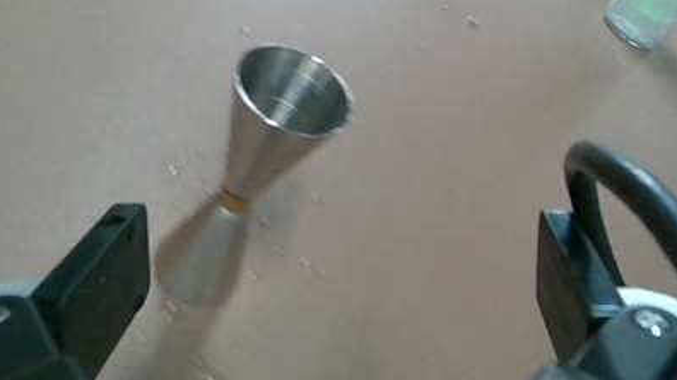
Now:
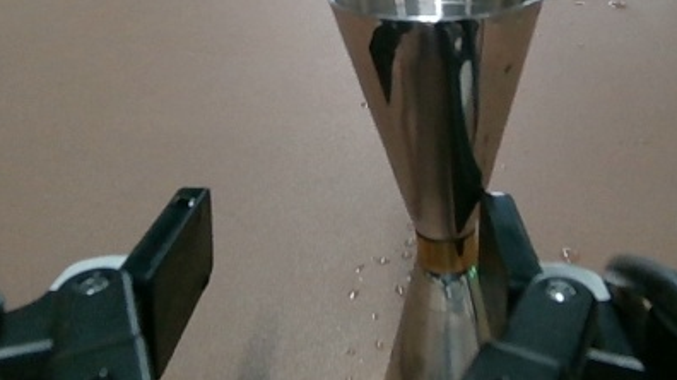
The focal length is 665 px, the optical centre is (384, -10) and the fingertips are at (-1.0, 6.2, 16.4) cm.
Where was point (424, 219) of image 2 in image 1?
[229, 182]
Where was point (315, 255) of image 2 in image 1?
[161, 132]
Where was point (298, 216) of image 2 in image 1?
[160, 100]
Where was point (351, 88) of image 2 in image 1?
[240, 11]
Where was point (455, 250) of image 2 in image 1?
[240, 203]
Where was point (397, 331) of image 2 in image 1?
[189, 210]
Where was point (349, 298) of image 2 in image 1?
[168, 169]
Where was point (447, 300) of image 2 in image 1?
[224, 220]
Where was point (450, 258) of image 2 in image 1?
[235, 205]
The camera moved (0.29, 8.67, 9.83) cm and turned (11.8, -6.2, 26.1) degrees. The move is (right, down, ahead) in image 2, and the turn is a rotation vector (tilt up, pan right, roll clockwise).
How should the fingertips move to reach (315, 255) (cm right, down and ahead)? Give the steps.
Match in image 1: (161, 132)
Lens distortion: small
Corrected for the turn = (161, 132) rotated by (-11.8, 6.2, -26.1) degrees = (342, 349)
Disparity in y = 349 − 255 = 94 px
Pixels from centre = 349 − (-10) = 359 px
Depth = (focal length × move down − pixels from centre × move ahead) ÷ disparity = (665 × 8.67 − 359 × 9.83) ÷ 94 = (5765.55 − 3528.97) ÷ 94 = 2236.58 ÷ 94 = 23.8 cm
Right of the camera = (x − centre x) × depth ÷ focal length = (315 − 384) × 23.8 ÷ 665 = -2.5 cm
Down from the camera = (y − centre y) × depth ÷ focal length = (255 − (-10)) × 23.8 ÷ 665 = 9.5 cm
Offset = (right, down, depth) − fingertips = (-2.5, 9.5, 23.8) − (-1.0, 6.2, 16.4) = (-1.5, 3.3, 7.4) cm
Between the fingers? no
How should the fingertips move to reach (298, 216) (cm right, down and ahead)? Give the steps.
Match in image 1: (160, 100)
Lens distortion: small
Corrected for the turn = (160, 100) rotated by (-11.8, 6.2, -26.1) degrees = (328, 316)
Disparity in y = 316 − 216 = 100 px
Pixels from centre = 316 − (-10) = 326 px
Depth = (focal length × move down − pixels from centre × move ahead) ÷ disparity = (665 × 8.67 − 326 × 9.83) ÷ 100 = (5765.55 − 3204.58) ÷ 100 = 2560.97 ÷ 100 = 25.6 cm
Right of the camera = (x − centre x) × depth ÷ focal length = (298 − 384) × 25.6 ÷ 665 = -3.3 cm
Down from the camera = (y − centre y) × depth ÷ focal length = (216 − (-10)) × 25.6 ÷ 665 = 8.7 cm
Offset = (right, down, depth) − fingertips = (-3.3, 8.7, 25.6) − (-1.0, 6.2, 16.4) = (-2.3, 2.5, 9.2) cm
Between the fingers? no
